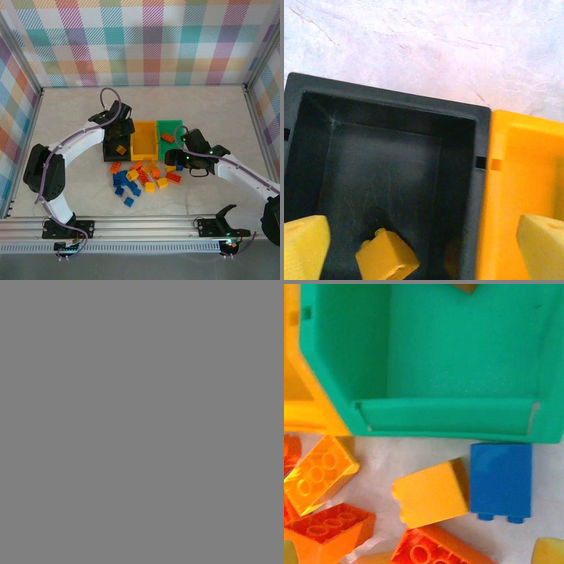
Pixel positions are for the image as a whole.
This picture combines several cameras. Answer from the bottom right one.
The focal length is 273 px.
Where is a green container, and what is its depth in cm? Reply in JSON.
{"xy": [468, 415], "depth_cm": 13.9}
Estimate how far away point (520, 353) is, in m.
0.163
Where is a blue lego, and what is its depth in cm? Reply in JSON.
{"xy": [500, 482], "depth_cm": 14.4}
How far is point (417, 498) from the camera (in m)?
0.162
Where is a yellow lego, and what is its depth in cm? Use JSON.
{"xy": [430, 492], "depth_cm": 15.9}
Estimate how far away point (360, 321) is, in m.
0.157
